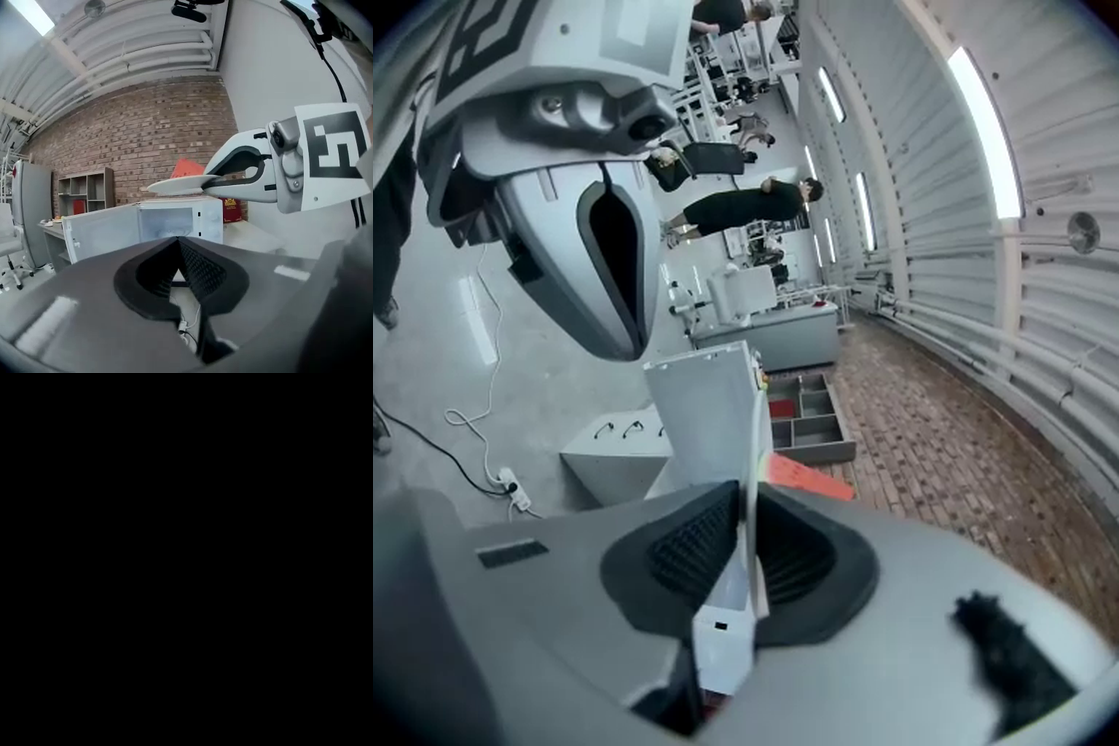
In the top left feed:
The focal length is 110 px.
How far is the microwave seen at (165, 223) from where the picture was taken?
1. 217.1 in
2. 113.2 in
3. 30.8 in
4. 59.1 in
3. 30.8 in
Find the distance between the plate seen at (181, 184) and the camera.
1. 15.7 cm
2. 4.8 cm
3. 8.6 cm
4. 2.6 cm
1. 15.7 cm
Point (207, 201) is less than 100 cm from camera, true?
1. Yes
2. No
1. Yes
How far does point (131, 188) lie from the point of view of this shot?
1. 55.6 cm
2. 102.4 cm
2. 102.4 cm
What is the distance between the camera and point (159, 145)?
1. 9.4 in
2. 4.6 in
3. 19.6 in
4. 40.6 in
4. 40.6 in
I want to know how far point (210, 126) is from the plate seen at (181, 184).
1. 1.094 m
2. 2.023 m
1. 1.094 m
